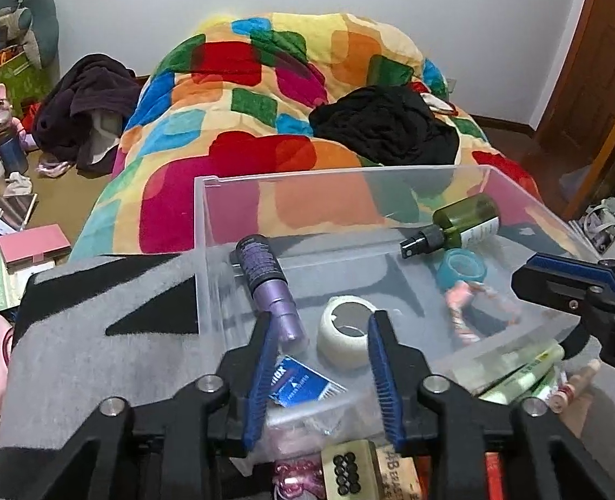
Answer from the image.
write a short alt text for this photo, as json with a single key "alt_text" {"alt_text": "a black robot gripper in front of a clear plastic bin holding a few small items, with a colorful patchwork-style blanket behind it"}
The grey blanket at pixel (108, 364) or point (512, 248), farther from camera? Point (512, 248)
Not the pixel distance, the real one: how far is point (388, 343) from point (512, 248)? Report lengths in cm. About 23cm
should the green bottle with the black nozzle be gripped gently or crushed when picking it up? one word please gently
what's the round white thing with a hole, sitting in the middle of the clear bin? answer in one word tape
